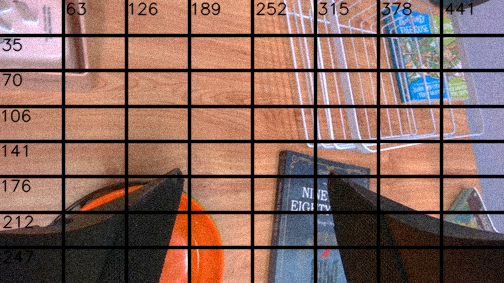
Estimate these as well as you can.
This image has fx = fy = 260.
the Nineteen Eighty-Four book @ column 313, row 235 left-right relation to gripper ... right
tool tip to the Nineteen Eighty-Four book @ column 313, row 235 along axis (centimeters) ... 4.0
